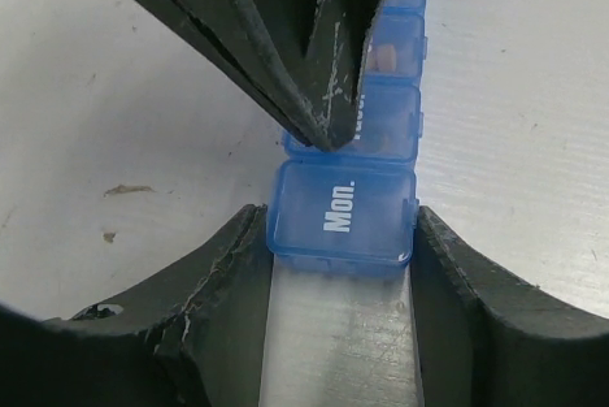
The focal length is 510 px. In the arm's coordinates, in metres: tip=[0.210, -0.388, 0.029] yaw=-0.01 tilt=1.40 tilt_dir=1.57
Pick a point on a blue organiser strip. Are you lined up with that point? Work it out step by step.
Blue organiser strip: at (343, 210)
Going straight down, the gripper lands at: (342, 218)
Error right in the picture ~ 0.001 m
Error up in the picture ~ -0.003 m
Picture right, in the arm's axes = (cos(yaw), sin(yaw)) = (cos(-0.01), sin(-0.01)) = (1.000, -0.010)
Picture up, in the arm's axes = (-sin(yaw), cos(yaw)) = (0.010, 1.000)
Move = error right * picture right + error up * picture up = 0.001 * (1.000, -0.010) + (-0.003) * (0.010, 1.000) = (0.001, -0.003) m
Target = tip + move = (0.210, -0.388) + (0.001, -0.003) = (0.211, -0.391) m
Length of the move = sqrt(0.001**2 + (-0.003)**2) = 0.003 m
Lined up (within 0.02 m)? 0.003 < 0.02, so yes
